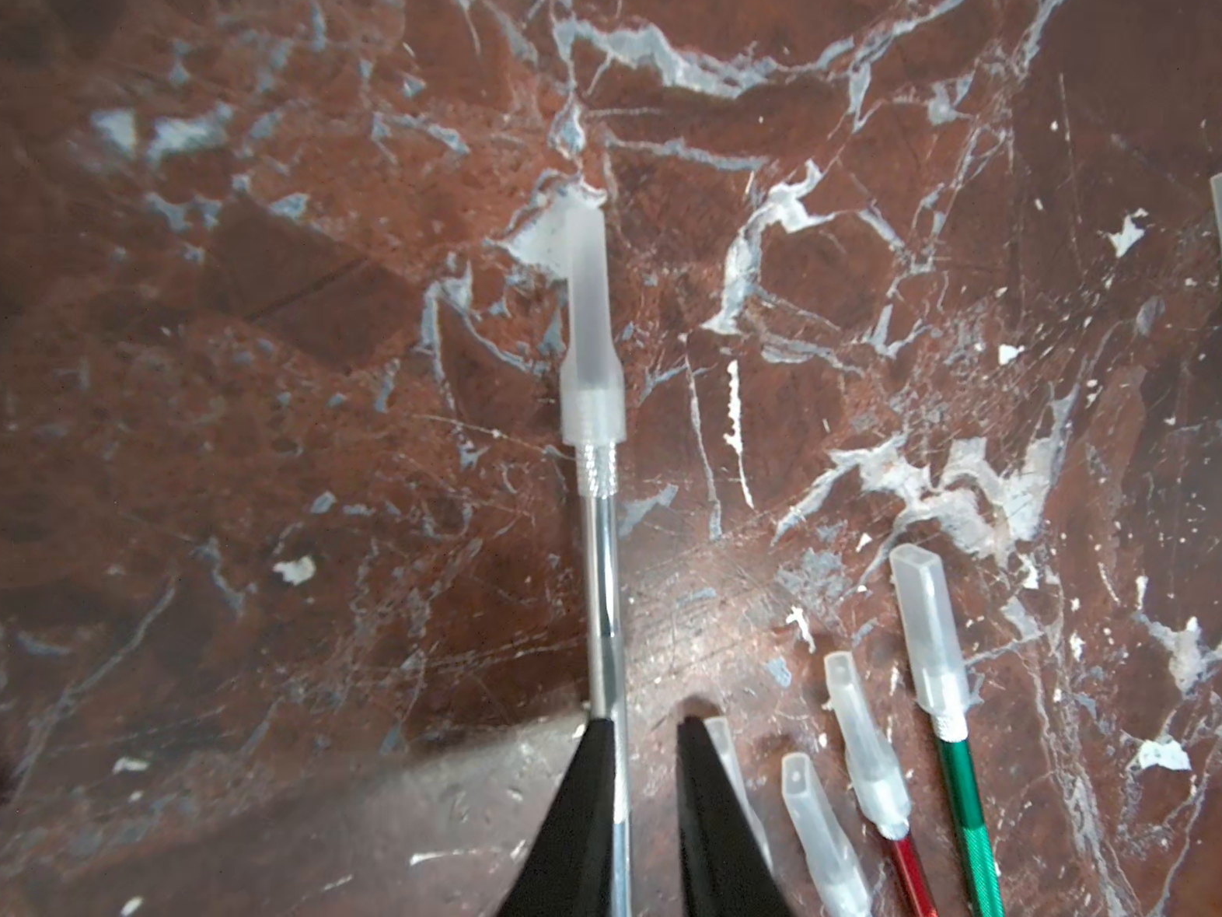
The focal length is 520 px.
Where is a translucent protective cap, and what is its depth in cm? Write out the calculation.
Pixel: (874, 766)
Opposite edges: (833, 653), (898, 838)
Apparent size = sqrt((898 - 833)**2 + (838 - 653)**2) = 196 px
Actual size ~ 4.9 cm
Depth = focal length * actual size / apparent size = 520 * 4.9 / 196 = 13.0 cm
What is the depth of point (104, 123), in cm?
8.3
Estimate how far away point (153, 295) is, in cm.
8.7
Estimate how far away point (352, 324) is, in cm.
9.6
